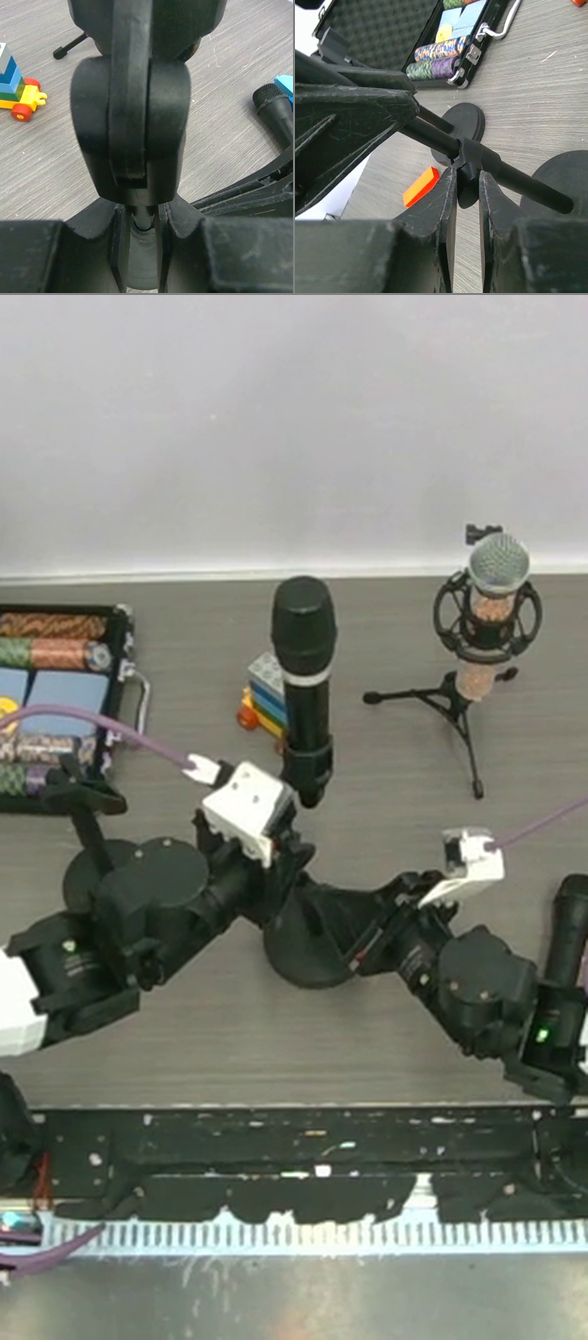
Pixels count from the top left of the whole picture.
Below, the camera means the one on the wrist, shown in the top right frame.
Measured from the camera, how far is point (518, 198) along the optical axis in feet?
0.967

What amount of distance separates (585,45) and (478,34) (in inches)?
7.51

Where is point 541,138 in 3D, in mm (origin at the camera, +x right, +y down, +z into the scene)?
(121, -9, 304)

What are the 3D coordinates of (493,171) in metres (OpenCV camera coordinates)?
(0.032, 0.015, 0.160)

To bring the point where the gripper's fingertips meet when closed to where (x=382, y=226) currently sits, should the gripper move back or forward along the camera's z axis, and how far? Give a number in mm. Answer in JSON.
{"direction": "back", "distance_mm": 111}

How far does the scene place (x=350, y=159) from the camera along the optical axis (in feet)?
0.445

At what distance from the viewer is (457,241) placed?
33.7 centimetres

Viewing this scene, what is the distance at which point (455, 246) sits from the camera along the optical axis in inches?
13.27

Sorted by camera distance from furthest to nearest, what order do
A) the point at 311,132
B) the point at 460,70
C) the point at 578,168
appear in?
the point at 460,70, the point at 578,168, the point at 311,132

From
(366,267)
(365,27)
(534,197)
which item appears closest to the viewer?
(366,267)

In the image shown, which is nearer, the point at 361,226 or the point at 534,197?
the point at 361,226

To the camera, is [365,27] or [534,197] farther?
[365,27]

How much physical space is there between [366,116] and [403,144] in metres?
0.434

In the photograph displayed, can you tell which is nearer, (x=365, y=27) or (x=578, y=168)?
(x=578, y=168)

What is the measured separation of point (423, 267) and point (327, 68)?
104 mm

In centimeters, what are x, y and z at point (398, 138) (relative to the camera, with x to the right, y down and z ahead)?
(-9.1, -1.8, 59.0)

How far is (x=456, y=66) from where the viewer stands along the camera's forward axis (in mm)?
452

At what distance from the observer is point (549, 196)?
19.4cm

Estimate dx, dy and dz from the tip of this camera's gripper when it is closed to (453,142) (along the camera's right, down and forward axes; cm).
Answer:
(-0.8, -2.0, 0.6)

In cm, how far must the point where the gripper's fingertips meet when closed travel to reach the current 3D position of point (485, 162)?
1.5

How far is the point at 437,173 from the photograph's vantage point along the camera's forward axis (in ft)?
1.391

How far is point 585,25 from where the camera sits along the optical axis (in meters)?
0.324

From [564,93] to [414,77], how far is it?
34.5cm

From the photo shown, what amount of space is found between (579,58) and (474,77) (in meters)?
0.194

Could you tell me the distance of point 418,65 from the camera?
0.551 m

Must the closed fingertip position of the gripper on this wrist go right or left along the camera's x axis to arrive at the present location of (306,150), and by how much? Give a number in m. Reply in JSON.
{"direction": "left", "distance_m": 0.077}

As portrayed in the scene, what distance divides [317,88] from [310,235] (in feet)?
0.324
